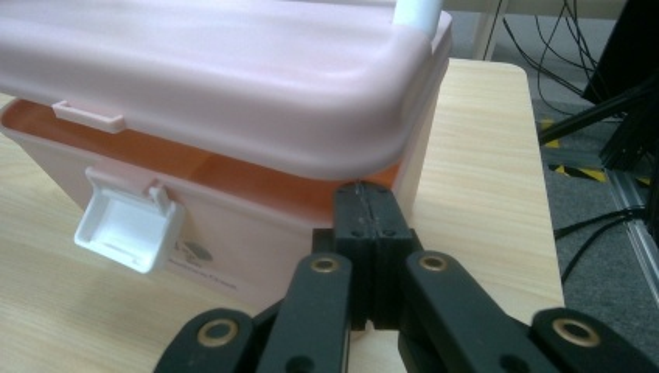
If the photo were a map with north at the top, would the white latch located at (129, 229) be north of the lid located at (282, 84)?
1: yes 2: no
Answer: 2
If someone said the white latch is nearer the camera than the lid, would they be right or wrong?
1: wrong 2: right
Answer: 1
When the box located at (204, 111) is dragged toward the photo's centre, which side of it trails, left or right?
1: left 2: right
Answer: 1
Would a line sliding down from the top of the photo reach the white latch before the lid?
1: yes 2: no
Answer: 2
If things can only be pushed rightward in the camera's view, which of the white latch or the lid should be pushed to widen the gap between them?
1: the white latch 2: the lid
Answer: 2
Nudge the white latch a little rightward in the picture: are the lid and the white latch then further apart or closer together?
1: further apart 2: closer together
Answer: 2
